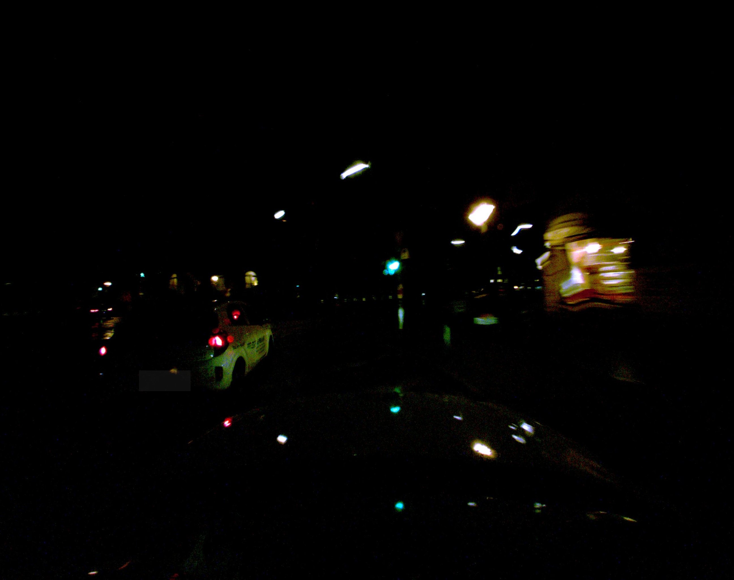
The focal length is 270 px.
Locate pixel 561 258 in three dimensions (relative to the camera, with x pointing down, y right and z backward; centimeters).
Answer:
(-91, 589, -854)

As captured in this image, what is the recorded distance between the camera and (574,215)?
7.17 metres

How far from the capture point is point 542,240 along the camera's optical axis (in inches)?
303

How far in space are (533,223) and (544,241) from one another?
183 cm

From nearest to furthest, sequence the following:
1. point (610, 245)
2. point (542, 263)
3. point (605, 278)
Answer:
1. point (610, 245)
2. point (605, 278)
3. point (542, 263)

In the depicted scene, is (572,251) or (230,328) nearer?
(230,328)

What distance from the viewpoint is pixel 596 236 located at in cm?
676

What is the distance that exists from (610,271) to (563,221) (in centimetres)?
230

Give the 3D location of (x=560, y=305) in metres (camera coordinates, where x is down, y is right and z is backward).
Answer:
(0.52, 5.81, -8.46)

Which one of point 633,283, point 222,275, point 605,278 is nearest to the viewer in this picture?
point 633,283

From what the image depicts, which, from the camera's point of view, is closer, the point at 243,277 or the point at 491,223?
the point at 491,223

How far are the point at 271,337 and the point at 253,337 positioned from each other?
1.51 metres

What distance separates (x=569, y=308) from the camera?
826cm

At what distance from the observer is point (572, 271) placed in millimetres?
9881

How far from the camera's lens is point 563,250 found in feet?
27.9

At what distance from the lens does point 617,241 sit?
7.11 m

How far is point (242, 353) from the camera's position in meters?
4.16

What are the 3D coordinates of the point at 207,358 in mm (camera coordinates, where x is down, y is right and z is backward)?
(858, -2039, -3408)

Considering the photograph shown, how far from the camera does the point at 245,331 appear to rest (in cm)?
450

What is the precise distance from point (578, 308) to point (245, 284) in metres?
32.5

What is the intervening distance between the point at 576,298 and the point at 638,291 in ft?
5.83

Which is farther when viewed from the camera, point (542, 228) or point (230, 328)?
point (542, 228)

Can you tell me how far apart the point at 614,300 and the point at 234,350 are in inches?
363
